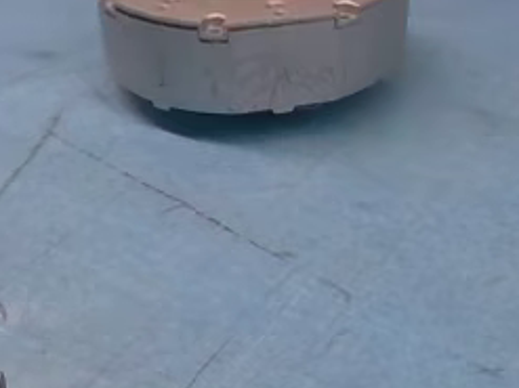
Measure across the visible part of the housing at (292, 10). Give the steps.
Real size ≈ 9.4 cm
Opposite edges: (99, 10), (408, 10)
Apparent size = 408 - 99 = 309 px
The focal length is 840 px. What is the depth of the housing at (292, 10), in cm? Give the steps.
Depth = focal length · real size / apparent size = 840 · 9.4 / 309 = 25.6 cm
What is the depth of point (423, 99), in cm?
27.0
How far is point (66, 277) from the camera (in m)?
0.214
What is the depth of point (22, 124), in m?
0.278
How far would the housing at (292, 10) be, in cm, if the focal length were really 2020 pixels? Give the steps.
Depth = focal length · real size / apparent size = 2020 · 9.4 / 309 = 61.4 cm
